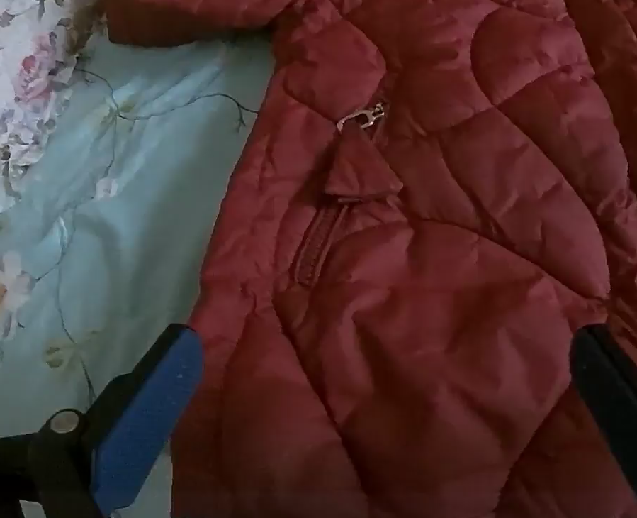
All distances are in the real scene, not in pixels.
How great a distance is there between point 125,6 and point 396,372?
443 millimetres

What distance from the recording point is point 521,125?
22.7cm

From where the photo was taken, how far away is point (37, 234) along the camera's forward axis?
378 millimetres

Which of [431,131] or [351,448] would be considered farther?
[431,131]

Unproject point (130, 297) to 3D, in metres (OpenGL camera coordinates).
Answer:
(-0.141, -0.032, -0.306)

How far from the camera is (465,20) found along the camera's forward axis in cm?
26.9

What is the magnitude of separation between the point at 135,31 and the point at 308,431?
17.87 inches

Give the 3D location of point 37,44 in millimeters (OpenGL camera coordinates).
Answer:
(-382, 256, -434)

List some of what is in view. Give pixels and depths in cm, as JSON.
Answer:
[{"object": "pale blue floral sheet", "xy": [123, 191], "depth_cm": 35.5}, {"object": "dark red quilted coat", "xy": [477, 135], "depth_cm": 23.4}]

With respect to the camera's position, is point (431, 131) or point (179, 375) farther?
point (431, 131)

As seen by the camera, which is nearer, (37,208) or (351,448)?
(351,448)

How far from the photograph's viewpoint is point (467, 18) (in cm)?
27.0

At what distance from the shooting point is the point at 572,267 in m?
0.191

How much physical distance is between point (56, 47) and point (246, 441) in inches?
21.73

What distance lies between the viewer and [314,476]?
0.558ft

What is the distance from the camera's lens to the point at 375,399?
7.18 inches

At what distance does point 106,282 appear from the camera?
31.9cm

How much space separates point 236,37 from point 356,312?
332mm
